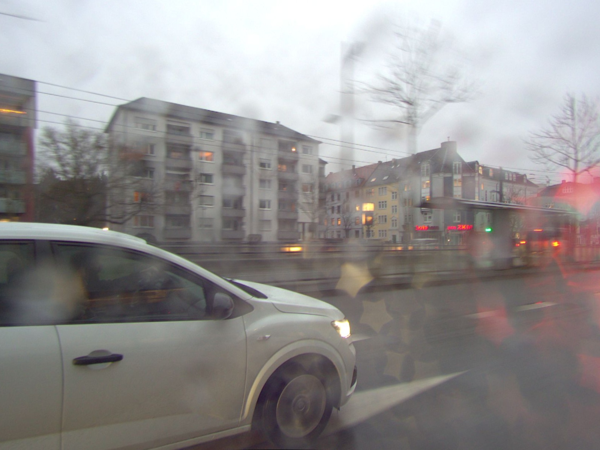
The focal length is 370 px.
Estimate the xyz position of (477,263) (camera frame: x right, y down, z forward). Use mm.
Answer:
(7147, 1513, 15373)

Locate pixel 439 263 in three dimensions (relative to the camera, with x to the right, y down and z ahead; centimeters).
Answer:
(460, 124, 1252)

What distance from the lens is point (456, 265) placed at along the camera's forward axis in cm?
1328

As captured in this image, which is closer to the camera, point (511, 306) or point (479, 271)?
point (511, 306)

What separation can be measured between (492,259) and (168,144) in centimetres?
3821

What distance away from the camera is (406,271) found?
12143 mm

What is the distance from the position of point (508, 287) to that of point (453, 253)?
285 centimetres

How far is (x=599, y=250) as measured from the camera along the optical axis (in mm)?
20666

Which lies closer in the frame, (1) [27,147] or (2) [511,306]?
(2) [511,306]

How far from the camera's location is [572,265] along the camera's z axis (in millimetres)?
16962

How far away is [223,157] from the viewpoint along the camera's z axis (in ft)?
149

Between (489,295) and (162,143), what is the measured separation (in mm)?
39866

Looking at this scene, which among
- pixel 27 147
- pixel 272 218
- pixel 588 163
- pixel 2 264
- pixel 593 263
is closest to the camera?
pixel 2 264

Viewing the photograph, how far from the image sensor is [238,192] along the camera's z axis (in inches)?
1881

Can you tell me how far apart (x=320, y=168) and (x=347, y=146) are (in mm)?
54513

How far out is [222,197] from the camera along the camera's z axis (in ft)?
155

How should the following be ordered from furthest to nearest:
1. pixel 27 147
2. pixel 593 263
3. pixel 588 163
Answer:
pixel 27 147 → pixel 588 163 → pixel 593 263

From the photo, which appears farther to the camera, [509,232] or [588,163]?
[588,163]

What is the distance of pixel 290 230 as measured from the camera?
5114cm

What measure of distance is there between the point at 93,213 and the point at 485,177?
245 ft

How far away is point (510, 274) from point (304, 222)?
4870 centimetres

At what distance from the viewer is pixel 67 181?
30097 millimetres

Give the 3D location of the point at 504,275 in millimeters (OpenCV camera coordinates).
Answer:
(7176, 1691, 13422)
